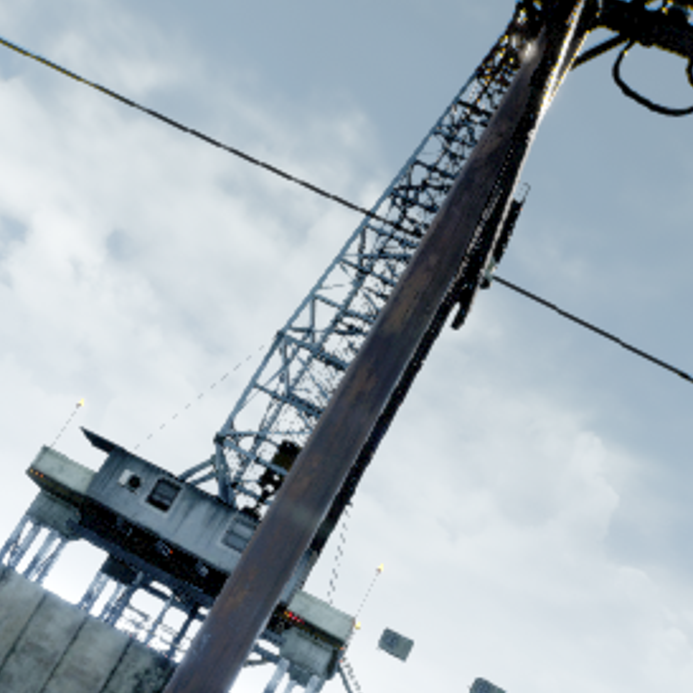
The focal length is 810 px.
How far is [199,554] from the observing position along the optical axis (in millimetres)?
22787

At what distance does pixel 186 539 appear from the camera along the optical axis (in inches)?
905

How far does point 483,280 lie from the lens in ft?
15.6

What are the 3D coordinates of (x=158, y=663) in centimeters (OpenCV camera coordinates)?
(-445, 755, 1807)

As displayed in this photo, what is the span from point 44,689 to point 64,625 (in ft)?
4.96

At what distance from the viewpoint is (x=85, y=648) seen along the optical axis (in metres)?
18.2

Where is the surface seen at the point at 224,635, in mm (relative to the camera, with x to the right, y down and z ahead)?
(-448, 1067, 2826)

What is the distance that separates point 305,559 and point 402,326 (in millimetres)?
20483

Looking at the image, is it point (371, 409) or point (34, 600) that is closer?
point (371, 409)

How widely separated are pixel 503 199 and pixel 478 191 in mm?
200

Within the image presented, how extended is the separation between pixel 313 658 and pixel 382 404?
2156 cm

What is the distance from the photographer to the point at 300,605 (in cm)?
2346

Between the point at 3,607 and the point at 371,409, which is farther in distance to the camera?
the point at 3,607

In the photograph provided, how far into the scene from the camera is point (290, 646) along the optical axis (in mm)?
23027

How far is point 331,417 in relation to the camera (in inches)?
128

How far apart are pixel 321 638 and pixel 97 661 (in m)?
7.30

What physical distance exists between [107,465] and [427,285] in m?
22.1

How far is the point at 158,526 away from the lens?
2312cm

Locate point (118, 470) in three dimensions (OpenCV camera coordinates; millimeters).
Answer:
(-6949, 3867, 23847)

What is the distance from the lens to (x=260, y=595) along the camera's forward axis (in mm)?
2910
